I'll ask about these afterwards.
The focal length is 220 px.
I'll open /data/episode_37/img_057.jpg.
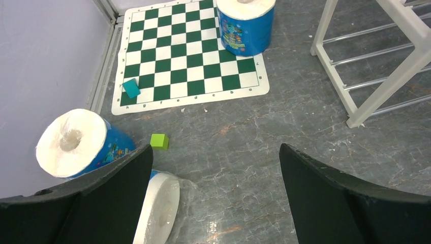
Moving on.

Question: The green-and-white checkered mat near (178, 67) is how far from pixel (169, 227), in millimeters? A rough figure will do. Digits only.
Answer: 328

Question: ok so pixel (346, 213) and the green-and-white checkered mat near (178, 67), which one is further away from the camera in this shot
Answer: green-and-white checkered mat near (178, 67)

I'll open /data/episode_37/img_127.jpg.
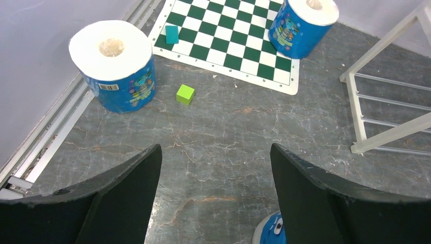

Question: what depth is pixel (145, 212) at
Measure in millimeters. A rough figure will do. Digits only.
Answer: 114

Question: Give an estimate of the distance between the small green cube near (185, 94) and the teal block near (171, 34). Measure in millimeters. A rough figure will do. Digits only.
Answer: 152

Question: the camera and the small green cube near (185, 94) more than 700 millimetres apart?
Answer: no

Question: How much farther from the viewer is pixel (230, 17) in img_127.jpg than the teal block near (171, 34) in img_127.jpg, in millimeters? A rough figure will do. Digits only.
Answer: 70

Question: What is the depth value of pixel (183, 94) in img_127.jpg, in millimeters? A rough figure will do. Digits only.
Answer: 391

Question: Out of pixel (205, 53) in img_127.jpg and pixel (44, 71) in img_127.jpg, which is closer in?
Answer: pixel (44, 71) in img_127.jpg

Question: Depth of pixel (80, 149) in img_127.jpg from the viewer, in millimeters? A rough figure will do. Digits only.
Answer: 345

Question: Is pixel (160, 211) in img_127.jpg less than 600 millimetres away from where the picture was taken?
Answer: yes

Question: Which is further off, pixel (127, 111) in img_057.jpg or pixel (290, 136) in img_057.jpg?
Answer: pixel (127, 111) in img_057.jpg

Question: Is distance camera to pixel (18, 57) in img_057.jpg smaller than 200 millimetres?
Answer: no

